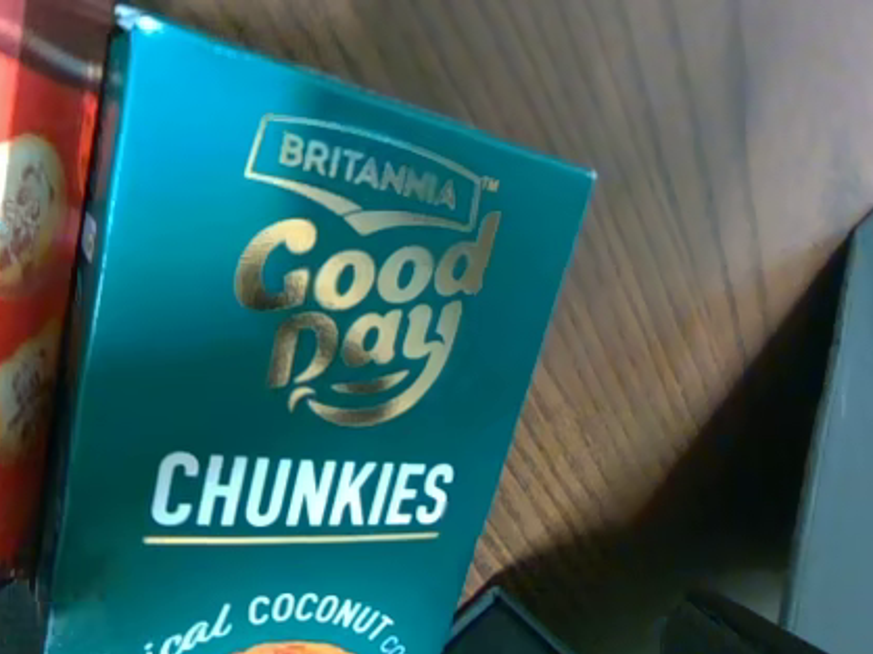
Prompt: is it lined up with the teal cardboard cookie box at column 328, row 241 within 1 in or not
Response: no

Prompt: Project the fingertip-to-teal cardboard cookie box at column 328, row 241 vector onto the approach axis: how long is it?
Response: around 1.2 in

